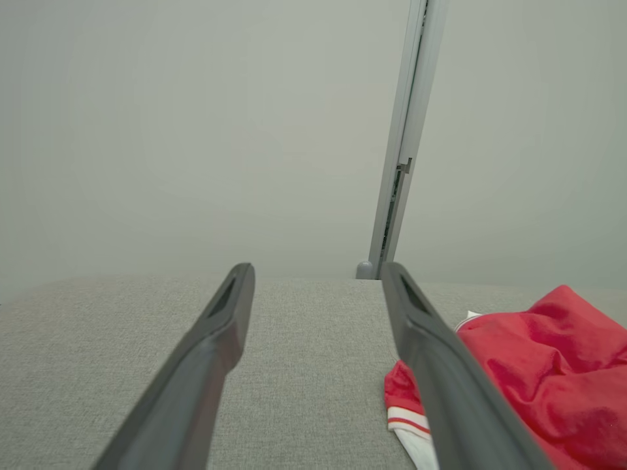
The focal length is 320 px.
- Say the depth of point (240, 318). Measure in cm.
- Close to 8.4cm.
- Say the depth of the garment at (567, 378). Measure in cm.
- Close to 19.5cm.
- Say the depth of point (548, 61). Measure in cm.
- Close to 65.4cm.
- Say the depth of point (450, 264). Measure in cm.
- Close to 81.6cm.
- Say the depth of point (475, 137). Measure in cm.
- Close to 70.4cm.
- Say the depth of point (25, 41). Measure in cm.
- Close to 59.5cm.
